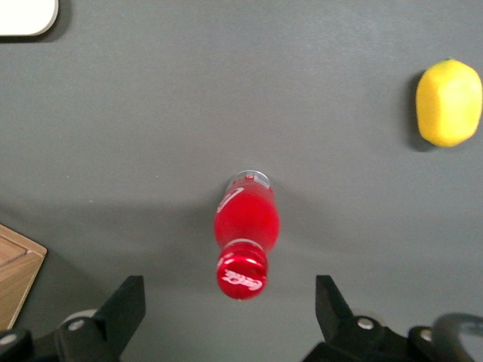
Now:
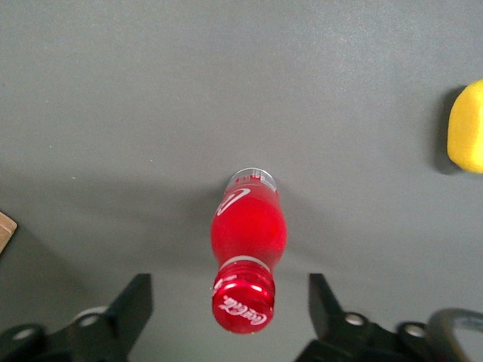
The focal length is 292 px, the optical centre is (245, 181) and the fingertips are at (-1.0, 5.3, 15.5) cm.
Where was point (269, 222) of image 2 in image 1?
[263, 212]
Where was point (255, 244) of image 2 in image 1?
[250, 230]
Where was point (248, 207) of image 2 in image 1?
[243, 202]
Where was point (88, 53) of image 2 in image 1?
[90, 91]
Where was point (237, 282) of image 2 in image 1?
[234, 257]
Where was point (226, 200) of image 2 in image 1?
[224, 199]
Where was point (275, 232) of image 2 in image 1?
[268, 220]
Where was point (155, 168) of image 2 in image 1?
[160, 183]
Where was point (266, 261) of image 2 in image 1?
[260, 242]
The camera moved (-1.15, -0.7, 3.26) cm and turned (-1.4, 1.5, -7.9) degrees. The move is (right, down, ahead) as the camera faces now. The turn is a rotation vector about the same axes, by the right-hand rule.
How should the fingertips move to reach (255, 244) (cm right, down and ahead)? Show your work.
In image 1: (250, 230)
Lens distortion: small
Corrected for the turn = (250, 230) rotated by (1.4, -1.5, 7.9) degrees = (236, 222)
Shift in y = 222 − 244 = -22 px
Pixels from centre = 222 − 181 = 41 px
Depth = (focal length × move down − pixels from centre × move ahead) ÷ shift = (292 × (-0.7) − 41 × 3.26) ÷ (-22) = (-204.4 − 133.66) ÷ (-22) = -338.06 ÷ (-22) = 15.4 cm
Right of the camera = (x − centre x) × depth ÷ focal length = (255 − 245) × 15.4 ÷ 292 = 0.5 cm
Down from the camera = (y − centre y) × depth ÷ focal length = (244 − 181) × 15.4 ÷ 292 = 3.3 cm
Offset = (right, down, depth) − fingertips = (0.5, 3.3, 15.4) − (-1.0, 5.3, 15.5) = (1.5, -2.0, -0.1) cm
Between the fingers? no
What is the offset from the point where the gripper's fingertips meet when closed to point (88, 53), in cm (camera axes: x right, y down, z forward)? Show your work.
In image 1: (90, 91)
Lens distortion: small
Corrected for the turn = (90, 91) rotated by (1.4, -1.5, 7.9) degrees = (93, 60)
Shift in y = 60 − 53 = 7 px, too small to triangulate
Depth by eye ≈ 27.7 cm
Right of the camera ≈ -15.1 cm
Down from the camera ≈ -12.3 cm
Offset = (right, down, depth) − fingertips = (-15.1, -12.3, 27.7) − (-1.0, 5.3, 15.5) = (-14.1, -17.6, 12.2) cm
Between the fingers? no
